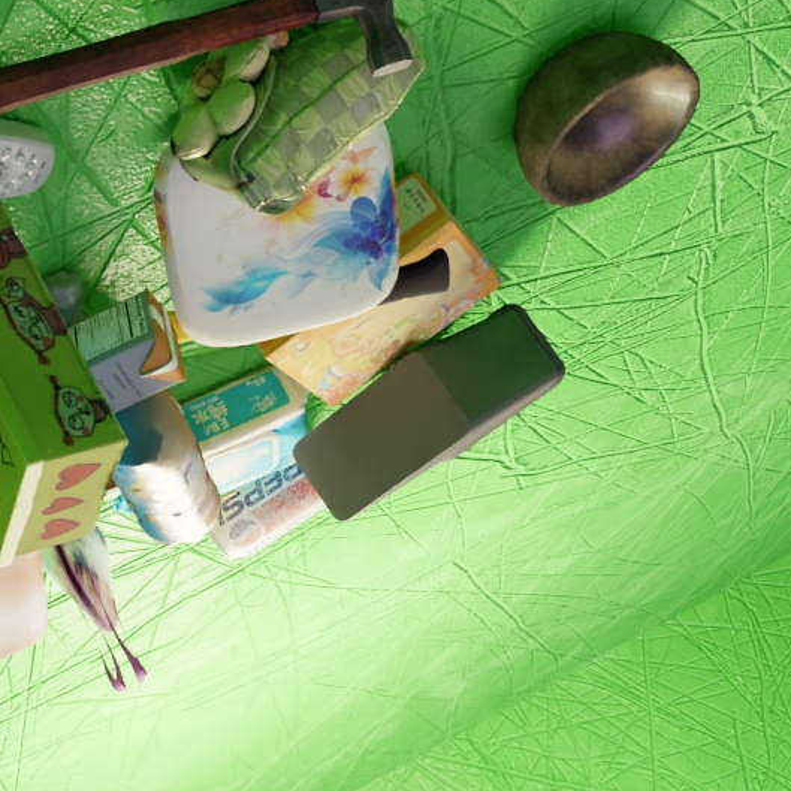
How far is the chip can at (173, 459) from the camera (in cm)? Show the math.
Opposite edges: (132, 405), (196, 542)
Physical size across the line of sight ≈ 12.5 cm
Size in pixels = sqrt((196 - 132)^2 + (542 - 405)^2) = 151 px
Focal length ≈ 1370 px
Depth = focal length * physical size / size in pixels = 1370 * 12.5 / 151 = 113.4 cm
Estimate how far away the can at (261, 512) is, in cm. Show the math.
Opposite edges: (214, 541), (311, 483)
Physical size across the line of sight ≈ 11.9 cm
Size in pixels = sqrt((311 - 214)^2 + (541 - 483)^2) = 113 px
Depth = focal length * physical size / size in pixels = 1370 * 11.9 / 113 = 144.3 cm
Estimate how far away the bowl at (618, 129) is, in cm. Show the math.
Opposite edges: (525, 177), (681, 55)
Physical size across the line of sight ≈ 16.8 cm
Size in pixels = sqrt((681 - 525)^2 + (177 - 55)^2) = 198 px
Depth = focal length * physical size / size in pixels = 1370 * 16.8 / 198 = 116.2 cm
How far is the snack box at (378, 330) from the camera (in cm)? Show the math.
Opposite edges: (277, 369), (460, 226)
Physical size across the line of sight ≈ 20.4 cm
Size in pixels = sqrt((460 - 277)^2 + (369 - 226)^2) = 232 px
Depth = focal length * physical size / size in pixels = 1370 * 20.4 / 232 = 120.5 cm
